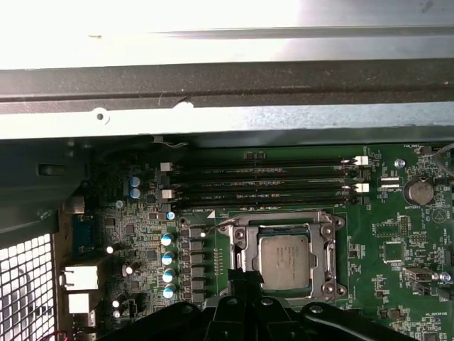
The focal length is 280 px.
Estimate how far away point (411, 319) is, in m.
0.229
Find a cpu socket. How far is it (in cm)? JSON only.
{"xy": [289, 246], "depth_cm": 21.9}
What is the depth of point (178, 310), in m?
0.106
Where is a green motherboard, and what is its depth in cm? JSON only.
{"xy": [386, 191], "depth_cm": 22.9}
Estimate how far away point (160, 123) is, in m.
0.077
